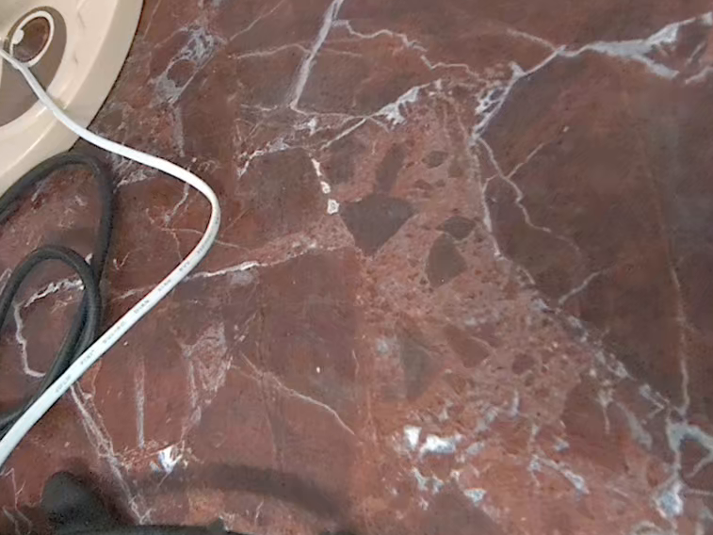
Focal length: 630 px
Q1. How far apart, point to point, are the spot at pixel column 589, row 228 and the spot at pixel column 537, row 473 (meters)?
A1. About 0.073 meters

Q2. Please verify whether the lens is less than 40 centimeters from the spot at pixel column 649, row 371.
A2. Yes

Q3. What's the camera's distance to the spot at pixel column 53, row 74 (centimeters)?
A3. About 34.5 centimeters

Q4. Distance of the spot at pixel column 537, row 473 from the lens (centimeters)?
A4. About 20.7 centimeters

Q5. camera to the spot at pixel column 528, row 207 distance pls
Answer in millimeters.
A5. About 228 millimeters

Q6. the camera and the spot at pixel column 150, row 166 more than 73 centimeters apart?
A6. No

